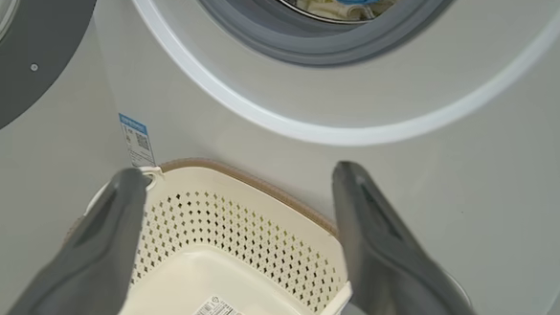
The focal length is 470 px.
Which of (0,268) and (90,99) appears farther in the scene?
(90,99)

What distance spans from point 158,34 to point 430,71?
1.017ft

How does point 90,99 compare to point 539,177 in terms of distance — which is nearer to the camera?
point 539,177

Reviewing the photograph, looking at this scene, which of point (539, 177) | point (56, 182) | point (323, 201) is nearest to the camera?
point (539, 177)

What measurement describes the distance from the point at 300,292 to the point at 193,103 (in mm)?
259

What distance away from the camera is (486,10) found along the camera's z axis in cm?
33.7

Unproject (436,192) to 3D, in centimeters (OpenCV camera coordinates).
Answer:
(13.6, 3.0, 43.0)

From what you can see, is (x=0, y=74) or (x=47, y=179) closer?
(x=0, y=74)

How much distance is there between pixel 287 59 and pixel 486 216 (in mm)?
226

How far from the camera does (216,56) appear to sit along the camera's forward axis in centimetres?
52.5

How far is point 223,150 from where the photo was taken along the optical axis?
58.8cm

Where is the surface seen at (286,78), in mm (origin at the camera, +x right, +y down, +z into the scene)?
(6, -82, 485)

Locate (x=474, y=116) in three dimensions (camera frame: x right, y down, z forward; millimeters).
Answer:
(145, -32, 367)

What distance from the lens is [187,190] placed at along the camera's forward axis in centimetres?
61.5

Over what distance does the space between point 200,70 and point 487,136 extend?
0.315 meters

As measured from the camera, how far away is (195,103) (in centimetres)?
56.6

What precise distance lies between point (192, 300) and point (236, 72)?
0.288m

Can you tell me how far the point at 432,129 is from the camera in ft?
1.295

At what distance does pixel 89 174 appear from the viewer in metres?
0.790

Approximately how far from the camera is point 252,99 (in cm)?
52.7

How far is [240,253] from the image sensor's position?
2.078 ft

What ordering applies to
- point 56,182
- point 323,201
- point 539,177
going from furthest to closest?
point 56,182, point 323,201, point 539,177

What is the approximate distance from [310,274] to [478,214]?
211 mm
